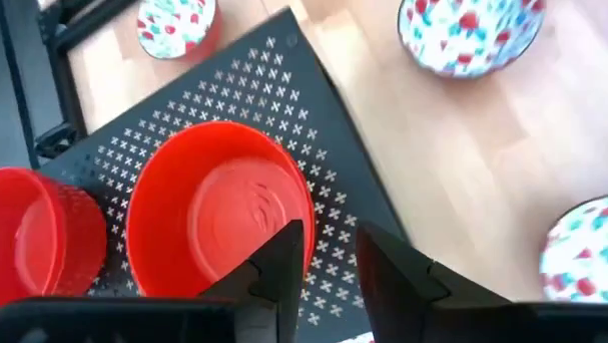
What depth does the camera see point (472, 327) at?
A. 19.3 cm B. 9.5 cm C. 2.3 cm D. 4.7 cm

D. 4.7 cm

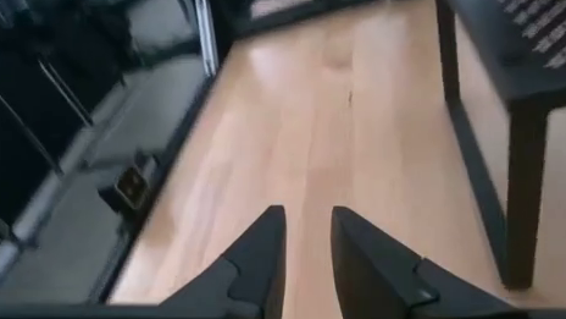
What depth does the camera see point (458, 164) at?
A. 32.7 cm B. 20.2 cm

A. 32.7 cm

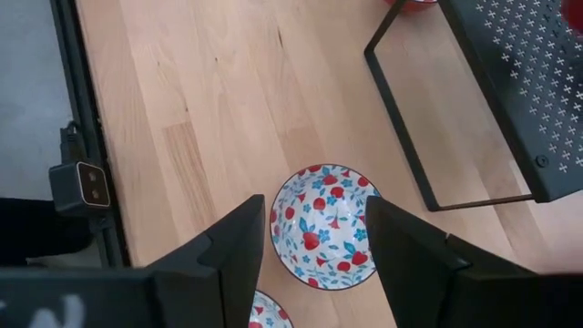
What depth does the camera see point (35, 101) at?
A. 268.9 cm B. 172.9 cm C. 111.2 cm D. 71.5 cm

C. 111.2 cm

